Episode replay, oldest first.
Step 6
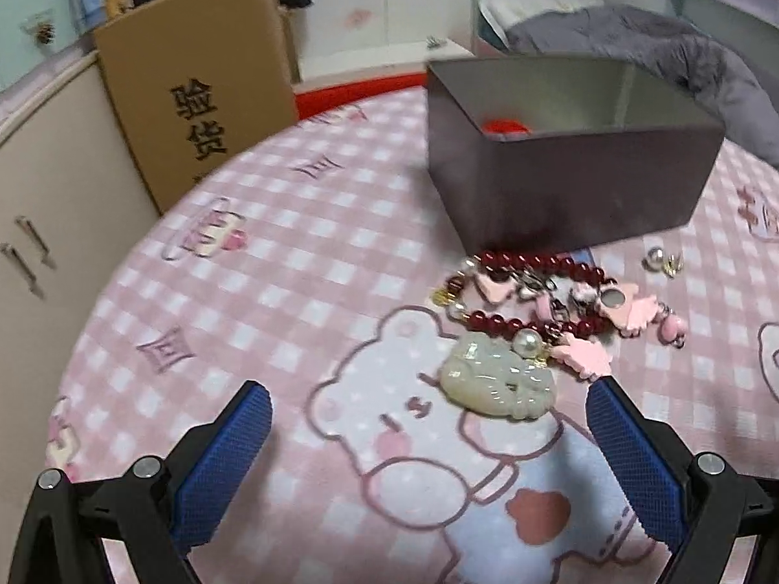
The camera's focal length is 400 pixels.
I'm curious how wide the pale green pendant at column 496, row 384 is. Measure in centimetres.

4.3

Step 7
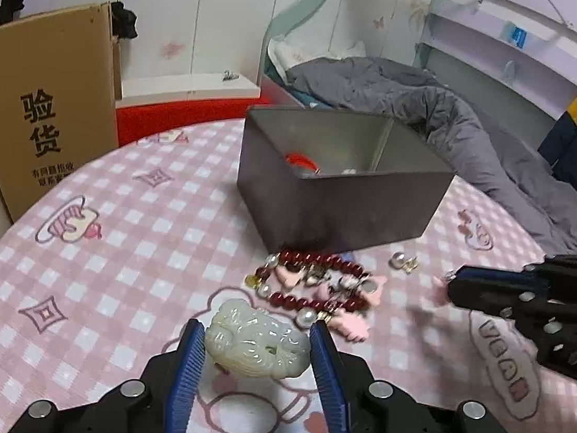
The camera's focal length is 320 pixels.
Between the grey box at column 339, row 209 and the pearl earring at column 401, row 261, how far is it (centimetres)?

7.1

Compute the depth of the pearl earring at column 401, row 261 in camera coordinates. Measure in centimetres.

21.9

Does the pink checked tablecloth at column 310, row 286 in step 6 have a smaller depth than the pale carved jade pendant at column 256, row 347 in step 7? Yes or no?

no

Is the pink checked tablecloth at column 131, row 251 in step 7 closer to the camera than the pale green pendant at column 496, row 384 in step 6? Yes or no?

no

